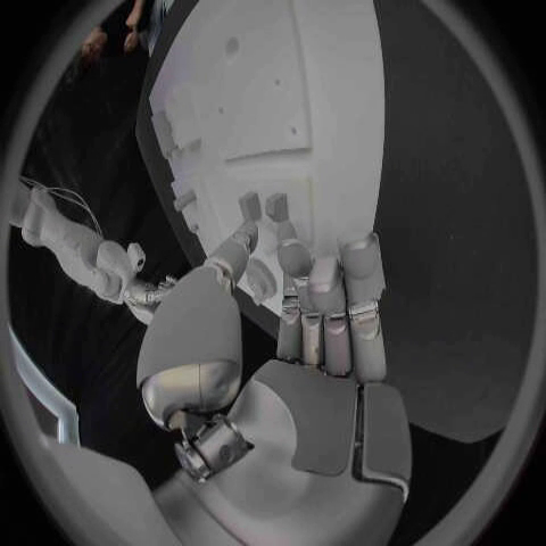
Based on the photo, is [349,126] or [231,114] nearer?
[349,126]

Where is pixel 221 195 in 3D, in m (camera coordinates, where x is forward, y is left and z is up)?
(0.197, 0.076, 0.087)

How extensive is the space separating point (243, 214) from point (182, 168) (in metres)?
0.200

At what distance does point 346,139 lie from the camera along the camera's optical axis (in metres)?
0.081

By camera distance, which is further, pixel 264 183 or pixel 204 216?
pixel 204 216

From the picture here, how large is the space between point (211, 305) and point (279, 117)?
0.111m

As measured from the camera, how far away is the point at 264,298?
0.839ft

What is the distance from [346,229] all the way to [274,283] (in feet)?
0.434

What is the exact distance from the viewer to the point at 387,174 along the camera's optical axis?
0.077 meters

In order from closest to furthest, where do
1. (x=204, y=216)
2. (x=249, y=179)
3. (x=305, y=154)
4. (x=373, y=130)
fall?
1. (x=373, y=130)
2. (x=305, y=154)
3. (x=249, y=179)
4. (x=204, y=216)

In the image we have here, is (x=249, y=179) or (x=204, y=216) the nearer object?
(x=249, y=179)

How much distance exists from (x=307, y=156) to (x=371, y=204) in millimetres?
56

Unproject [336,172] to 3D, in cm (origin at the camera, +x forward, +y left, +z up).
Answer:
(9.8, -4.5, 5.9)

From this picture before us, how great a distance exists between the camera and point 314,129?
3.51 inches

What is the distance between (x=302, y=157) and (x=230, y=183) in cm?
9.6

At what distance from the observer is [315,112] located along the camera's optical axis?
0.268 feet

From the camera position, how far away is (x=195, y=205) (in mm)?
248

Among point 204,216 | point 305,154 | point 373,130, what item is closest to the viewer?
point 373,130

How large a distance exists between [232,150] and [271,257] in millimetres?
115

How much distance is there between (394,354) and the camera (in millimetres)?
154

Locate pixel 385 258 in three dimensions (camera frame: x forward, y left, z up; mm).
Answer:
(110, -93, 9)

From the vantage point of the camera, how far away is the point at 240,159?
0.477ft

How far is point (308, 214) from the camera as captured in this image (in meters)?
0.125
